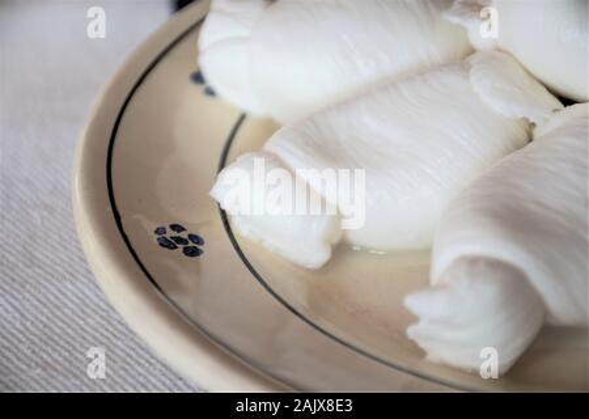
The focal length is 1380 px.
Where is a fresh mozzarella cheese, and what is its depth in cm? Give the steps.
Location: (412, 144)
Edge pixels: (240, 220), (541, 87)
Apparent size = √((541 - 240)² + (220 - 87)²) = 329 px
Real size ≈ 10.5 cm
Distance = focal length × real size / apparent size = 1380 × 10.5 / 329 = 44.0 cm
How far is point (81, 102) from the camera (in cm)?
57.3
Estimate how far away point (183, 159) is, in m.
0.48
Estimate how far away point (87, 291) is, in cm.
47.9
